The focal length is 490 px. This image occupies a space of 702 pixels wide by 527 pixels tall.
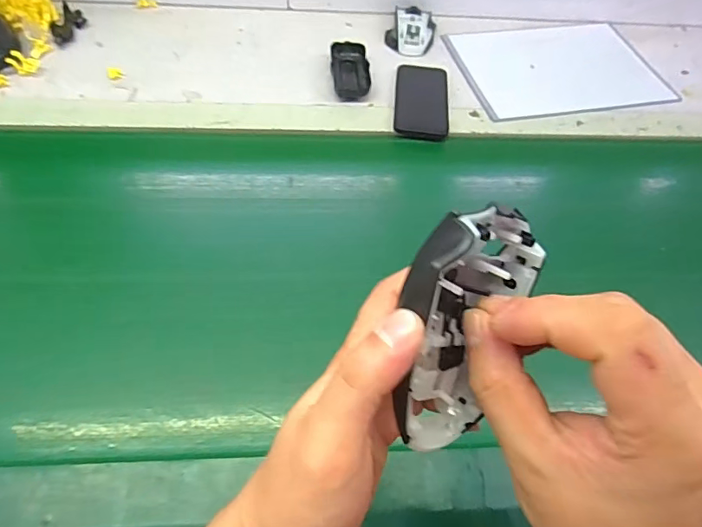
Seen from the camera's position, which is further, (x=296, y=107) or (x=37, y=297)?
(x=37, y=297)

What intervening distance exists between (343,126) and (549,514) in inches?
21.31

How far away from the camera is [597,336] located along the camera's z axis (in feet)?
0.532

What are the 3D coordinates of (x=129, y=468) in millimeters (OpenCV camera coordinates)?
(-184, 170, 405)

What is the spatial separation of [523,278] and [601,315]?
2.58 inches

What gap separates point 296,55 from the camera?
2.324ft

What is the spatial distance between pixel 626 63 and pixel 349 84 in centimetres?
44.3

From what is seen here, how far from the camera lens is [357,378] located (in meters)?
0.188

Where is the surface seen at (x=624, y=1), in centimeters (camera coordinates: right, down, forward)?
(44.5, -42.6, 79.2)

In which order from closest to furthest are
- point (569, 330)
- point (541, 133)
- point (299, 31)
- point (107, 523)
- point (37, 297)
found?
point (569, 330)
point (107, 523)
point (541, 133)
point (299, 31)
point (37, 297)

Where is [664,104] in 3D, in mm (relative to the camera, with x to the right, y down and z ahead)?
(455, -231, 707)

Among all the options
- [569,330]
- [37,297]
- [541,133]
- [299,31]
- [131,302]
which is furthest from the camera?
[131,302]

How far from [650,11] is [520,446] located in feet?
2.929

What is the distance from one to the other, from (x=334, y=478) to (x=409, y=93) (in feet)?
1.931

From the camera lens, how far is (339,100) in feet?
2.207

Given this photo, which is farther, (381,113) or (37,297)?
(37,297)

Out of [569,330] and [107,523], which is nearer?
[569,330]

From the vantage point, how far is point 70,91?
25.18 inches

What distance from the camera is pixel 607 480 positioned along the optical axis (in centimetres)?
17.5

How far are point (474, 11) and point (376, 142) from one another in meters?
0.323

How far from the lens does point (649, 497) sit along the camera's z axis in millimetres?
167

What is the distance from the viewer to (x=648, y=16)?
815mm

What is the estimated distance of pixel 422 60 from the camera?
2.396 ft
